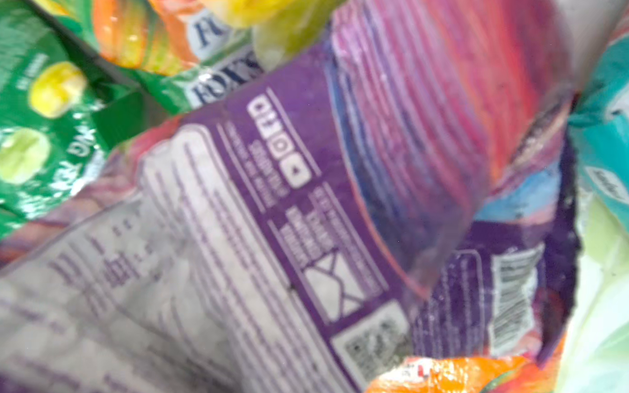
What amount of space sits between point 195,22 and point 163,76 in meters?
0.019

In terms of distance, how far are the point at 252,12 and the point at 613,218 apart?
0.186m

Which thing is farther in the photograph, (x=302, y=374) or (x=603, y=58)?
(x=603, y=58)

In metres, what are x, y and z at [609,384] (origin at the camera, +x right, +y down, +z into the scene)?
(0.168, 0.100, 0.189)

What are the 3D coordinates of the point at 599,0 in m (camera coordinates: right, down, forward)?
(0.111, -0.072, 0.127)

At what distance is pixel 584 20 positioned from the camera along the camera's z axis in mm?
128

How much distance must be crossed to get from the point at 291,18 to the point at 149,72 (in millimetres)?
45

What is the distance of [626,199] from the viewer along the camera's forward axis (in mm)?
112

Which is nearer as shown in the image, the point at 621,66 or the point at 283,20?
the point at 283,20

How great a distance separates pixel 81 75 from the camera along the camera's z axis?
0.089 m

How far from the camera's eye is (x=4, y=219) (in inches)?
3.61

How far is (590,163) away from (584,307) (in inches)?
3.96

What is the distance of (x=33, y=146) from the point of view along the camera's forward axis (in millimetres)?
87

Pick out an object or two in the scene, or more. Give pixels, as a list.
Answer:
- purple packet [335, 190]

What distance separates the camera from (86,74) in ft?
0.300

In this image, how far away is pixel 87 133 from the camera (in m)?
0.090

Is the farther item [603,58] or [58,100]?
[603,58]

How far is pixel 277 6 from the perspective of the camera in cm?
8.0
